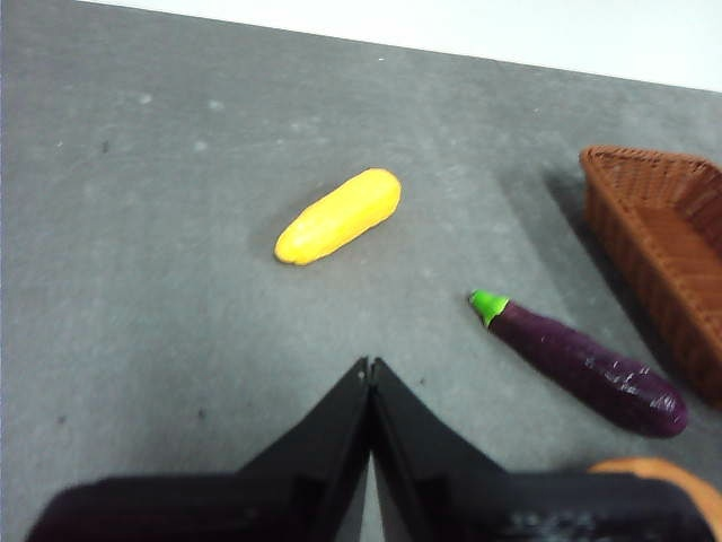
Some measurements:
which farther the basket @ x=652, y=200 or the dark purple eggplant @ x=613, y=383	basket
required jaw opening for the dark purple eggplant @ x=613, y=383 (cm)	4.0
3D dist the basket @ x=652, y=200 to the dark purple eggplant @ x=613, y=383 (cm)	28.7
